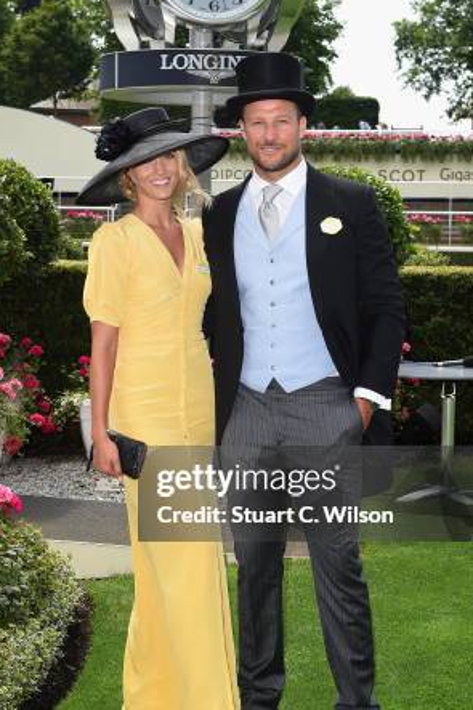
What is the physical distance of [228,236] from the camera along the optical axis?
454 centimetres

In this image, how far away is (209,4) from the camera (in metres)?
11.2

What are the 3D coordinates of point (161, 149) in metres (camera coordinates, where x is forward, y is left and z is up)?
(4.37, 0.25, 0.69)

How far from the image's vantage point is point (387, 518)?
342 inches

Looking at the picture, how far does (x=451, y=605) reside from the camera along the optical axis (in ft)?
21.9

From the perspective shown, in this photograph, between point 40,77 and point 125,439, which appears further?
point 40,77

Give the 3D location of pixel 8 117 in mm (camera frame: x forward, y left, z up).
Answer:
(34879, 6113, 6372)

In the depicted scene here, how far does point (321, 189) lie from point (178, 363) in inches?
30.7

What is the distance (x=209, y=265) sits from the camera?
4.58 m

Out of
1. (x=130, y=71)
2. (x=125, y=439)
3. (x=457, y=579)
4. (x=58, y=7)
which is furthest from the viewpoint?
(x=58, y=7)

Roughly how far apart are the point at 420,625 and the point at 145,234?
9.18ft

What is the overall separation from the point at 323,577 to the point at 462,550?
3.42 metres

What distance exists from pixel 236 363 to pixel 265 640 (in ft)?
3.44

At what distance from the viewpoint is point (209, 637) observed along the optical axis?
173 inches

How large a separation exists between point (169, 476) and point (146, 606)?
20.8 inches

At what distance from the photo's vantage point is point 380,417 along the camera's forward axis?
4581mm

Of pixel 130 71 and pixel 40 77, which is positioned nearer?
pixel 130 71

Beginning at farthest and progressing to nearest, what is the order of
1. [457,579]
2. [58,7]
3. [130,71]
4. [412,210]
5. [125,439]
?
[58,7]
[412,210]
[130,71]
[457,579]
[125,439]

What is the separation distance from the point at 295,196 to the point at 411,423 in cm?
636

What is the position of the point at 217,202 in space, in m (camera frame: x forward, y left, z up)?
(4.65, 0.07, 0.54)

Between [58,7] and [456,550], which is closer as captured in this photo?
[456,550]

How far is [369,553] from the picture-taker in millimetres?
7683

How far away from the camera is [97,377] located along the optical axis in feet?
14.5
